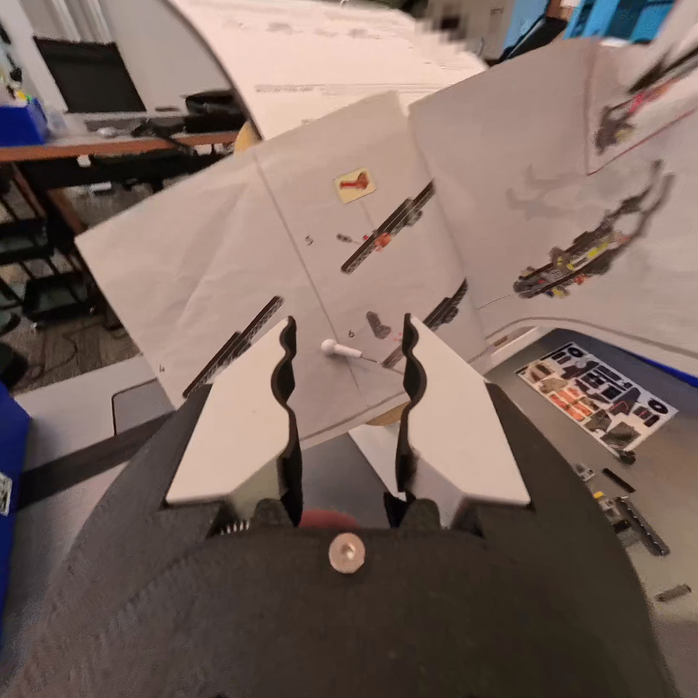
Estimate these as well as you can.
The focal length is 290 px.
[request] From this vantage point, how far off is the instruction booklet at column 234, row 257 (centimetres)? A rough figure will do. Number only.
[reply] 19
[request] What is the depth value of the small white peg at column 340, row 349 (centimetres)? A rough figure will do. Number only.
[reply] 19
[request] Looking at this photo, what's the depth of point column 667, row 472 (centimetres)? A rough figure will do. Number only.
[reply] 35
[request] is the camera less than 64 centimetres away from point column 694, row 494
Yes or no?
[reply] Yes.
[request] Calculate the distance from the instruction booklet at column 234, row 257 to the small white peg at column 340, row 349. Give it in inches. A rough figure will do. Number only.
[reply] 4
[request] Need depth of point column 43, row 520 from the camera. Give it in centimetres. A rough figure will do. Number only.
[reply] 30
